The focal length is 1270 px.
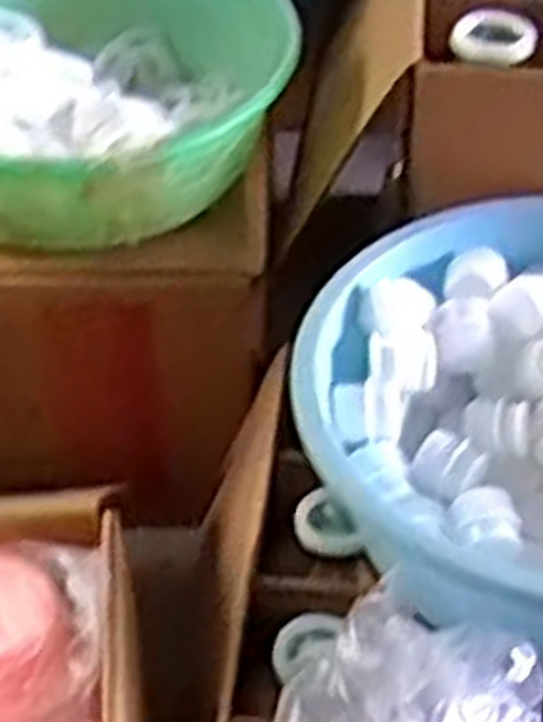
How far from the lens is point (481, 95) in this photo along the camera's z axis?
0.950 metres

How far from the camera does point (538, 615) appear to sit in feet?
2.212

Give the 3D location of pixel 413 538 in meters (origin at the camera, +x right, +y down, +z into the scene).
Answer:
(0.080, 0.099, 0.706)

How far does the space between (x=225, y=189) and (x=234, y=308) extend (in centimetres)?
9.0

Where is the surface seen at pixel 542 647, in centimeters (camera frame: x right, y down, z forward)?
(15.2, 16.0, 69.4)

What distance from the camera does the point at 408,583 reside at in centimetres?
75.2

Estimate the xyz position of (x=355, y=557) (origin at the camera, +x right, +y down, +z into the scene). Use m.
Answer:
(0.059, 0.138, 0.888)

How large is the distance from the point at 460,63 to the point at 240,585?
423mm

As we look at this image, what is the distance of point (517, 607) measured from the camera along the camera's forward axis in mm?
681

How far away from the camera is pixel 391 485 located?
80.8cm

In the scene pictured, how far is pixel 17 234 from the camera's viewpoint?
96.1 cm

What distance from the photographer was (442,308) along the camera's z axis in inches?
35.25

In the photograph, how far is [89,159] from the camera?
35.57 inches

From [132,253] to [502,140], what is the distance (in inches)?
11.50

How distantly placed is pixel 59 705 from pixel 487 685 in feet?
0.795

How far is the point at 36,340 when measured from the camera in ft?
3.276

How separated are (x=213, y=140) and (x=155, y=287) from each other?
0.385ft

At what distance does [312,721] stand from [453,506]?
171 mm
